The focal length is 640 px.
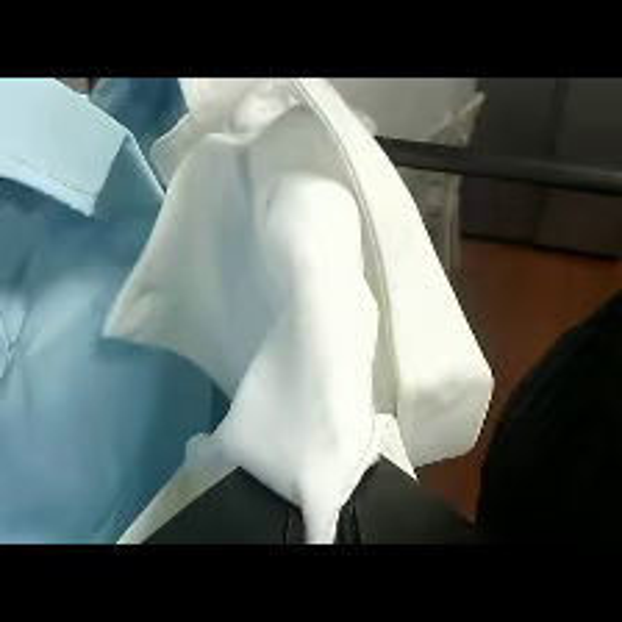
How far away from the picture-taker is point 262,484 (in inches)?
5.09

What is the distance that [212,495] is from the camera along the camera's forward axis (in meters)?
0.12

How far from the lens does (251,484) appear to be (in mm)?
130

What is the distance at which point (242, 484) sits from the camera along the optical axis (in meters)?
0.13

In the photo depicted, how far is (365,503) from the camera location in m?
0.12

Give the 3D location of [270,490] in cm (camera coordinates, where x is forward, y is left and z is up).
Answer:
(12.8, 0.1, -2.9)

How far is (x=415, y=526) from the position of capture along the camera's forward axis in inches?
4.45

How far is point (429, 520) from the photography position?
11.4 centimetres

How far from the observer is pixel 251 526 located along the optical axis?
0.12 m

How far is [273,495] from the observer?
129mm
